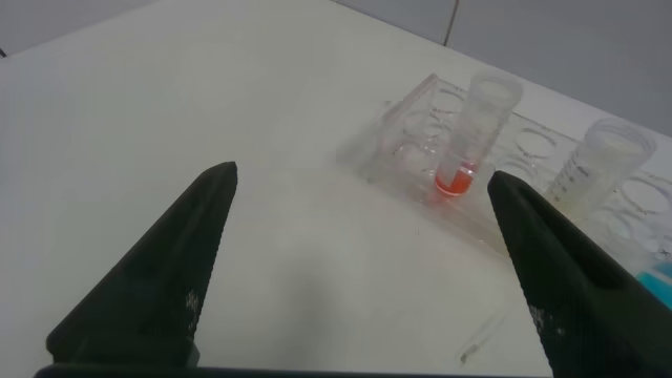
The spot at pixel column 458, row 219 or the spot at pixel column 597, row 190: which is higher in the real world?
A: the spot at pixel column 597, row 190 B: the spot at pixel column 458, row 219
A: the spot at pixel column 597, row 190
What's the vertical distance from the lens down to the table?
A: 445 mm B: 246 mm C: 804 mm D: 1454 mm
B: 246 mm
